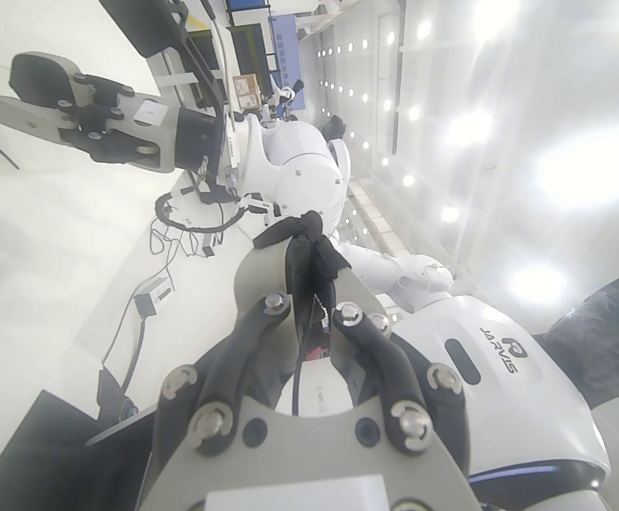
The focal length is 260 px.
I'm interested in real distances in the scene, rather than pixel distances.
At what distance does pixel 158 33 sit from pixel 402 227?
5.720 meters

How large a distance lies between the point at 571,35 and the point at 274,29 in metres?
5.072

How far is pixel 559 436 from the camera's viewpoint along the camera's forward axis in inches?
12.94

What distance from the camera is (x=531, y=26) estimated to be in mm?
2876

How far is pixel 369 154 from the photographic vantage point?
6.306 metres

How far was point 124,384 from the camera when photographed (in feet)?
3.996

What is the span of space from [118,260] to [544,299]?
4.455m

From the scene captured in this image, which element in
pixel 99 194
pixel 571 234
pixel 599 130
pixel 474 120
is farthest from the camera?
pixel 474 120

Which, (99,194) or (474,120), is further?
(474,120)

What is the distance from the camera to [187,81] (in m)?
1.849

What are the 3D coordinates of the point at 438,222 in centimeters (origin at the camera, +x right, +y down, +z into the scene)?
(239.0, -61.6, 473.5)

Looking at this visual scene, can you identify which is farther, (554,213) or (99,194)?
(554,213)

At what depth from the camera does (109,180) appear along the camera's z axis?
16.03 inches

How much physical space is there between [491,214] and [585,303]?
400.5 centimetres

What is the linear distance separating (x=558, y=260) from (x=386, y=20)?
5.243 m

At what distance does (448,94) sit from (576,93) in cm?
174.1

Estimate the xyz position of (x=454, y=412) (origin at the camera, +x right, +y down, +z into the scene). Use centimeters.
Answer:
(3.7, 4.0, 6.7)

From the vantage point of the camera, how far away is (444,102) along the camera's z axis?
13.442 feet

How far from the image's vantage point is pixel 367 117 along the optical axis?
19.942 feet

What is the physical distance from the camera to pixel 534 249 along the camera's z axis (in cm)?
331.1

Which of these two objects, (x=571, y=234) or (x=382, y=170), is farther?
(x=382, y=170)

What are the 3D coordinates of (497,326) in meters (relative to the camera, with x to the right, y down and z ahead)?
(0.305, 0.113, 0.418)

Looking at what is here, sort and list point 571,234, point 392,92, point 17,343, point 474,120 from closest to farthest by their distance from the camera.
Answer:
point 17,343, point 571,234, point 474,120, point 392,92
